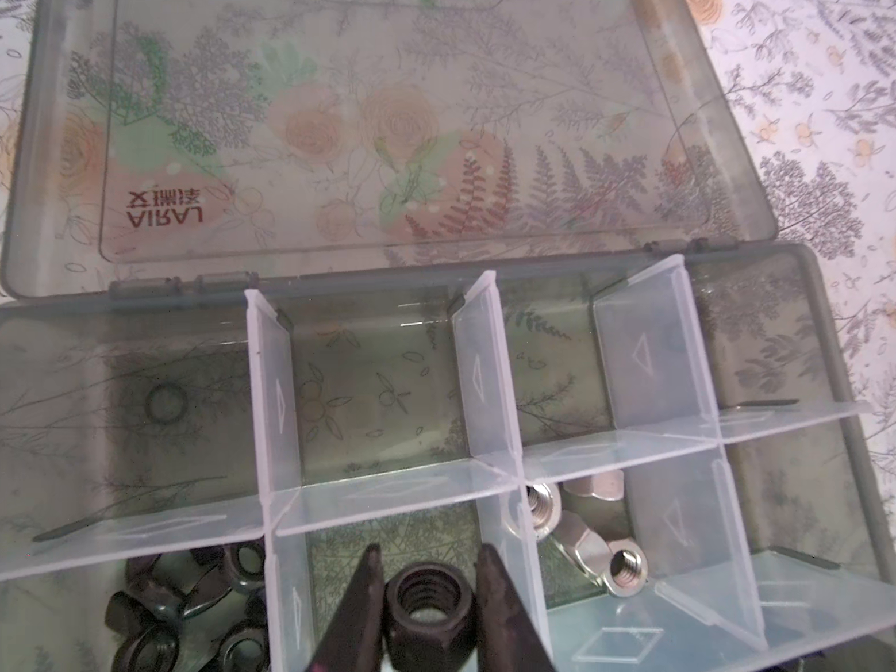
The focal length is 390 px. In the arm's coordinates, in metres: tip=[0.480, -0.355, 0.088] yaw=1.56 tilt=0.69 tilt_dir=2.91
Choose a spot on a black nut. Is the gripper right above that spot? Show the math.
Black nut: pixel (427, 644)
Where the gripper would land: (430, 568)
Gap right in the picture ~ -0.004 m
Gap up in the picture ~ -0.007 m
Picture right, in the arm's axes = (cos(yaw), sin(yaw)) = (cos(1.56), sin(1.56)) = (0.011, 1.000)
Picture up, in the arm's axes = (-sin(yaw), cos(yaw)) = (-1.000, 0.011)
Move = gap right * picture right + gap up * picture up = -0.004 * (0.011, 1.000) + (-0.007) * (-1.000, 0.011) = (0.007, -0.004) m
New position = tip + move = (0.480, -0.355) + (0.007, -0.004) = (0.487, -0.359) m
Distance to move = sqrt(0.007**2 + (-0.004)**2) = 0.008 m
Lined up (within 0.02 m)? 0.008 < 0.02, so yes
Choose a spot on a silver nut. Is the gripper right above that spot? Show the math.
Silver nut: pixel (626, 575)
Where the gripper would land: (430, 568)
Gap right in the picture ~ 0.094 m
Gap up in the picture ~ -0.025 m
Picture right, in the arm's axes = (cos(yaw), sin(yaw)) = (cos(1.56), sin(1.56)) = (0.011, 1.000)
Picture up, in the arm's axes = (-sin(yaw), cos(yaw)) = (-1.000, 0.011)
Move = gap right * picture right + gap up * picture up = 0.094 * (0.011, 1.000) + (-0.025) * (-1.000, 0.011) = (0.026, 0.094) m
New position = tip + move = (0.480, -0.355) + (0.026, 0.094) = (0.506, -0.261) m
Distance to move = sqrt(0.026**2 + 0.094**2) = 0.098 m
Lined up (within 0.02 m)? 0.098 >= 0.02, so no
